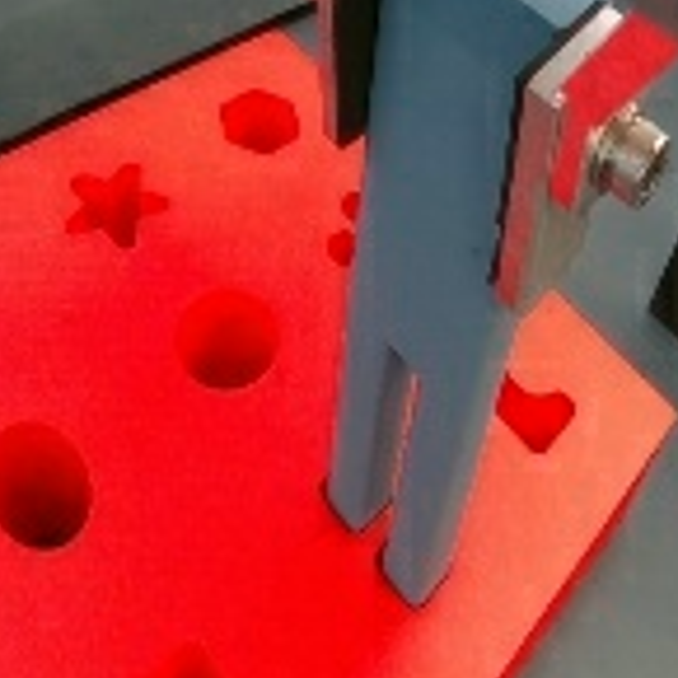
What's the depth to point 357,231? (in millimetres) about 167mm
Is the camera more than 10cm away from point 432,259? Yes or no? yes
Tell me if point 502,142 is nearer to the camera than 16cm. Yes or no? yes
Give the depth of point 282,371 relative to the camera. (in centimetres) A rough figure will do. about 25cm
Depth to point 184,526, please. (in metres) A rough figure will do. about 0.22m
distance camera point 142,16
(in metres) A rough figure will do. about 0.39m
